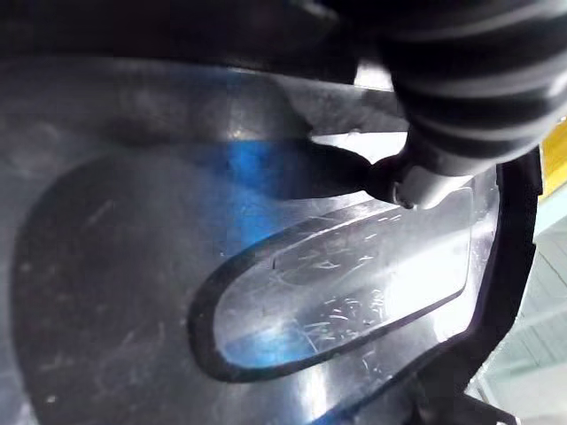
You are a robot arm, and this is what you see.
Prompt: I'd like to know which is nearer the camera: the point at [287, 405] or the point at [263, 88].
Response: the point at [263, 88]

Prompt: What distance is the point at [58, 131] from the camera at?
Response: 7.0 centimeters

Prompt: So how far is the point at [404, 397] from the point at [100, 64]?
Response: 23.5 centimeters

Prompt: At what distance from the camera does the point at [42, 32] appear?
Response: 4.8 centimeters

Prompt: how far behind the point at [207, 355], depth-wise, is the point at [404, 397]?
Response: 8.4 centimeters

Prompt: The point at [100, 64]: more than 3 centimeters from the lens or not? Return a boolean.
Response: true

